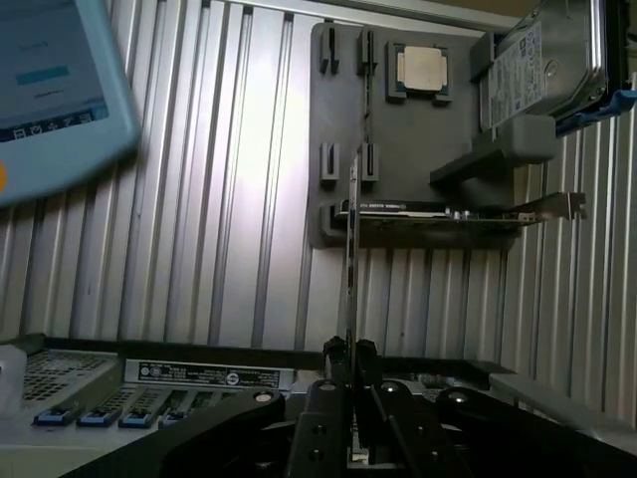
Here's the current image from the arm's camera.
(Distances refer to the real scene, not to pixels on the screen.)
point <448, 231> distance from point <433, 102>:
12.8 centimetres
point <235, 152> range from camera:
36.4 centimetres
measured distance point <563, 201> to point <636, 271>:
22.9 centimetres
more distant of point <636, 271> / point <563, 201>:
point <636, 271>
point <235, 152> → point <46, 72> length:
16.0 centimetres
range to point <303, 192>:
37.0 centimetres
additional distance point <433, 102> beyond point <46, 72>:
6.9 centimetres
